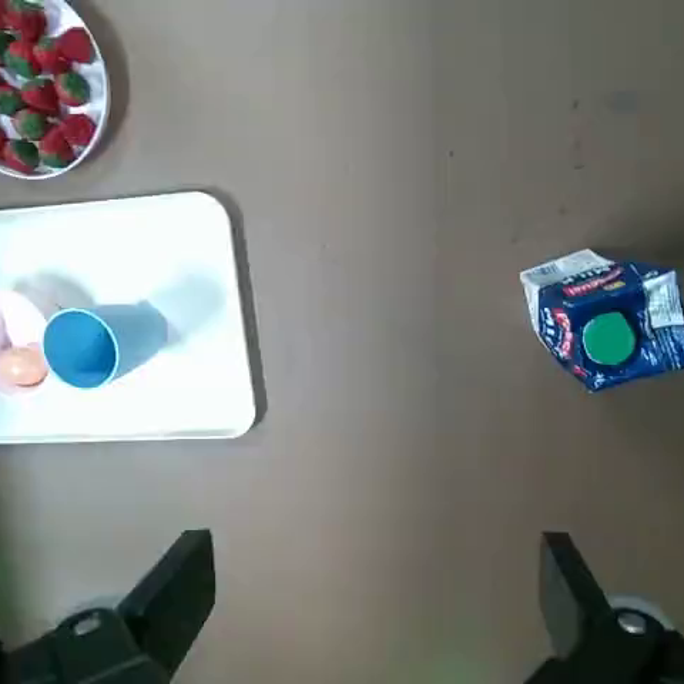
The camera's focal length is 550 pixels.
Lining the jaws up with the milk carton at (612, 338) requires a translation of 141 millimetres right and 34 millimetres up.
For the fingertips to be even with the milk carton at (612, 338), the arm must advance 214 millimetres.
